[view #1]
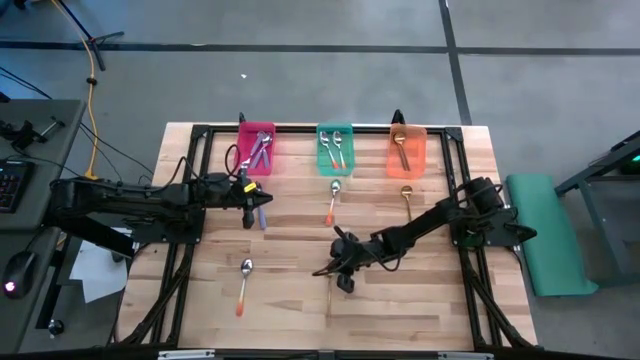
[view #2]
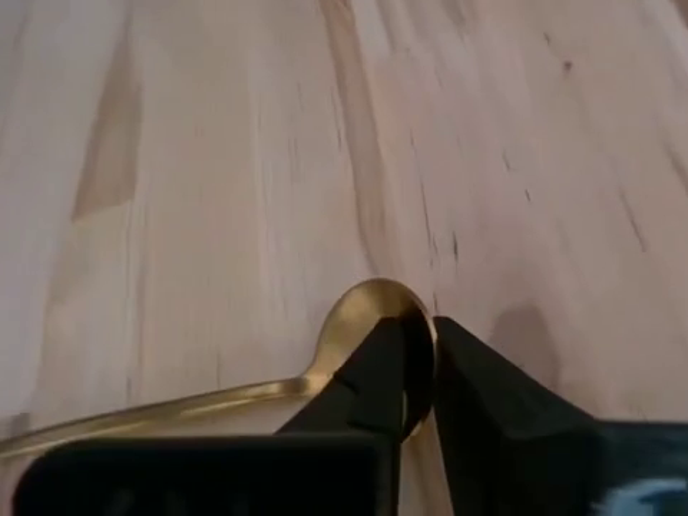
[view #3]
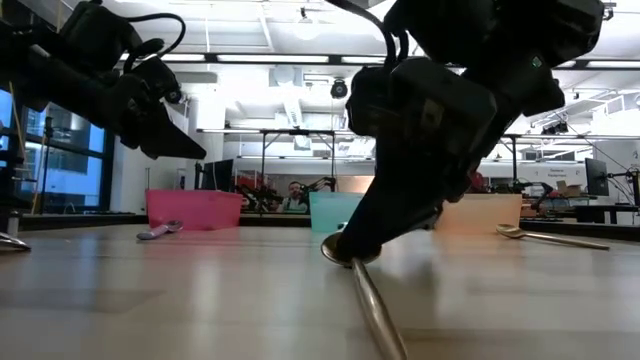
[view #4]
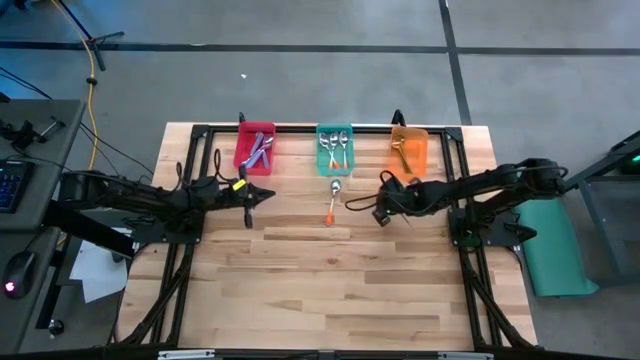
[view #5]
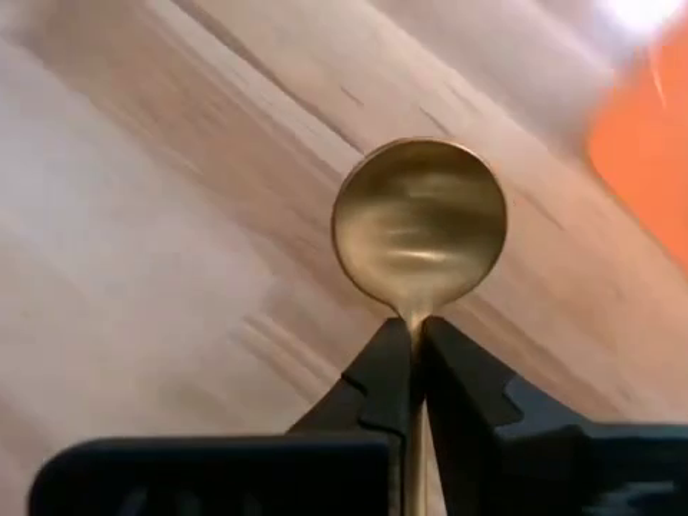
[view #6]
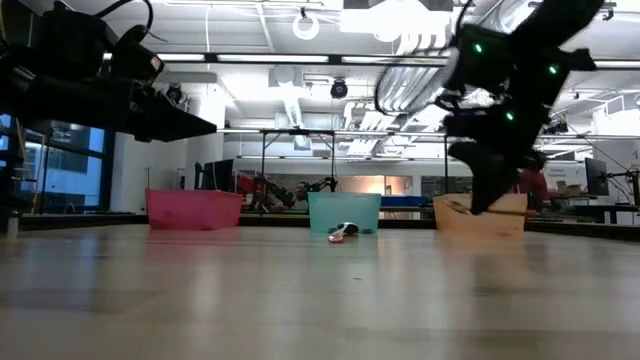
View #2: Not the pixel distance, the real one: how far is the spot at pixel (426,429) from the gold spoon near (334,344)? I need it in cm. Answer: ~3.1 cm
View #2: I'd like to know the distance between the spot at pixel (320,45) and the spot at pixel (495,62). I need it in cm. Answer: ~6.4 cm
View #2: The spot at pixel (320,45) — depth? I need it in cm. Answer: ~16.5 cm
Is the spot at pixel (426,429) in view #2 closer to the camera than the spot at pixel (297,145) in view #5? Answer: yes
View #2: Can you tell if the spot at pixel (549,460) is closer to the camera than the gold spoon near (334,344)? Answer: yes
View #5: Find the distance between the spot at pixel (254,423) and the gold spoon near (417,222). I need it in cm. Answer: ~7.8 cm
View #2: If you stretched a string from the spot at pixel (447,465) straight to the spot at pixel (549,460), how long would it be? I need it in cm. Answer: ~4.1 cm
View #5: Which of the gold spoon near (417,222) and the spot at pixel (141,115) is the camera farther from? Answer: the spot at pixel (141,115)
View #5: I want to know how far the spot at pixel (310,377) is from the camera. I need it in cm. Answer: ~14.2 cm
